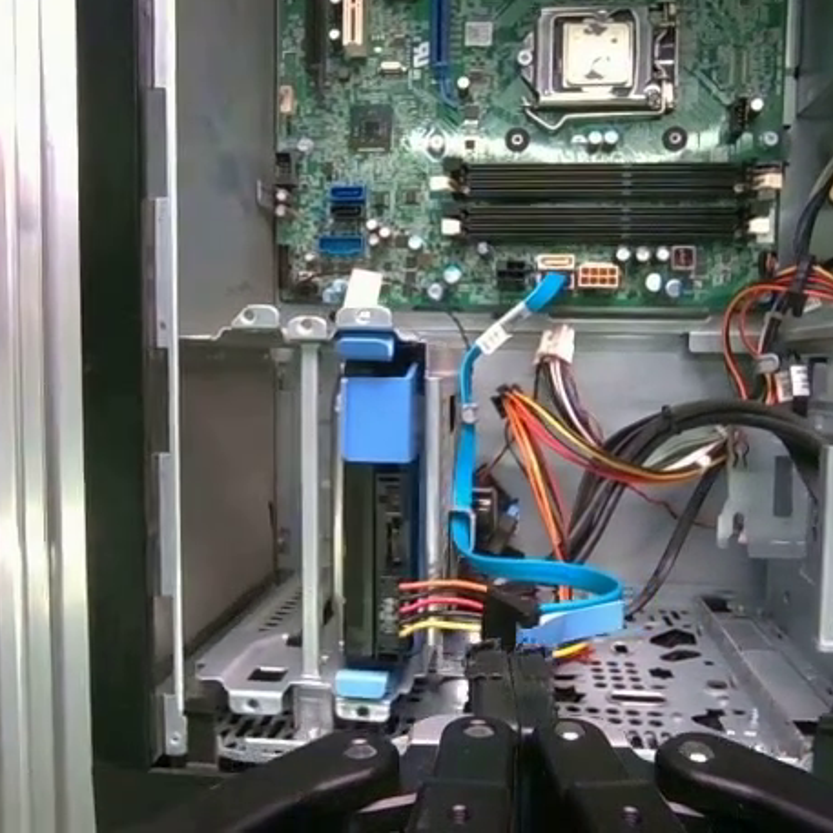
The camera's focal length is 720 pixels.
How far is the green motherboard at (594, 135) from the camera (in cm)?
35.1
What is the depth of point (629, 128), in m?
0.347
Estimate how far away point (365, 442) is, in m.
0.225
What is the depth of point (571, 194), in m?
0.345
